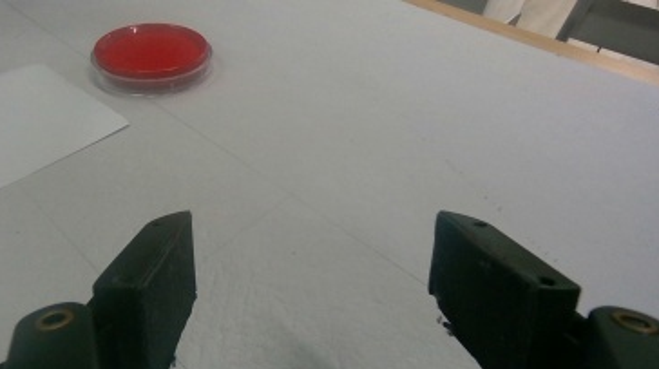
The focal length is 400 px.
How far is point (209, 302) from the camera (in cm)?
15.5
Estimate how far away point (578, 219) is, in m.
0.200
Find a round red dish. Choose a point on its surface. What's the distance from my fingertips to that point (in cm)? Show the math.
Where the fingertips would meet: at (309, 239), depth: about 11.2 cm
Round red dish: at (147, 51), depth: about 26.5 cm
Forward = object depth - fingertip depth = 26.5 - 11.2 = 15.3 cm
Right of the fingertips: about -9.7 cm
Down from the fingertips: about -11.8 cm
Distance = sqrt(forward^2 + right^2 + down^2) = sqrt(15.3^2 + (-9.7)^2 + (-11.8)^2) = 21.6 cm
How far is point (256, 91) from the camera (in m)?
0.264
